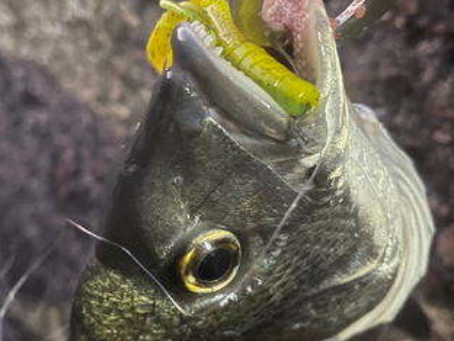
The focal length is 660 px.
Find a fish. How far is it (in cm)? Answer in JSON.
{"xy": [230, 261], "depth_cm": 17.5}
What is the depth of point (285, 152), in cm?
16.2
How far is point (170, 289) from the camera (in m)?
0.180
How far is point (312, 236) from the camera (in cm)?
17.9
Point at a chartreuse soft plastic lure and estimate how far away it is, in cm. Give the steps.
Location: (230, 48)
Opposite edges: (160, 2), (316, 104)
Size in pixels = √((316 - 160)² + (104 - 2)²) = 186 px
True size ≈ 4.3 cm
Distance from the camera = focal length × true size / size in pixels = 660 × 4.3 / 186 = 15.3 cm
